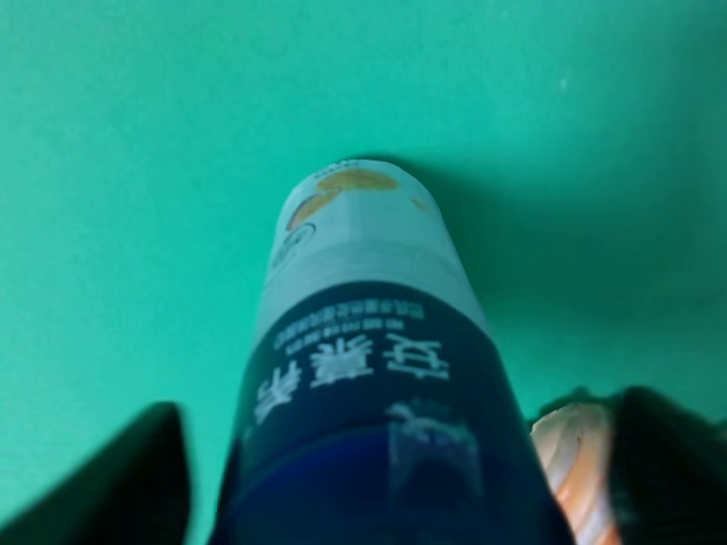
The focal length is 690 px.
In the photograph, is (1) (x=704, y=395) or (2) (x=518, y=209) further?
(1) (x=704, y=395)

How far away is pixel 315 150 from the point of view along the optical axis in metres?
0.213

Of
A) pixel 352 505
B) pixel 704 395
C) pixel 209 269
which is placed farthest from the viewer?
pixel 704 395

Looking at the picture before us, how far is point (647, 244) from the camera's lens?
0.227 m

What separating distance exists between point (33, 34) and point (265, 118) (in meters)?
0.068

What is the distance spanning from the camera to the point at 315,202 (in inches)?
6.78

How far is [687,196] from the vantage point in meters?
0.221

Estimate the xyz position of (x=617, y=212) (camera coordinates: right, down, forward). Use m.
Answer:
(0.081, -0.019, 0.222)

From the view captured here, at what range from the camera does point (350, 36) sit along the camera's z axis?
0.659 feet

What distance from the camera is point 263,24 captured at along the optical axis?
0.653ft

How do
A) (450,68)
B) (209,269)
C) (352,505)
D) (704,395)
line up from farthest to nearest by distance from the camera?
(704,395) > (209,269) > (450,68) > (352,505)

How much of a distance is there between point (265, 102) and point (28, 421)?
0.139 metres

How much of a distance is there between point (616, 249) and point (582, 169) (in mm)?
30

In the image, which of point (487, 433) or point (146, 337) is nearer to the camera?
point (487, 433)

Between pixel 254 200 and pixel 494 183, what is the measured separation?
75mm

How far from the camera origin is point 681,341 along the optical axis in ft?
0.786

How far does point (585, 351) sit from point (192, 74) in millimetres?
156

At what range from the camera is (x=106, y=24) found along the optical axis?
19.8 cm

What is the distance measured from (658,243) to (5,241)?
0.207 meters

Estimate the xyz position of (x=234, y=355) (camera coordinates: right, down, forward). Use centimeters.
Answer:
(-4.4, 2.8, 23.7)

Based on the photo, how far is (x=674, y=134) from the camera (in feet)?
0.701

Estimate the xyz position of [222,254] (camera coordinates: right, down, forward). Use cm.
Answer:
(-4.5, -0.6, 22.4)

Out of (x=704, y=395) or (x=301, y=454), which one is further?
(x=704, y=395)
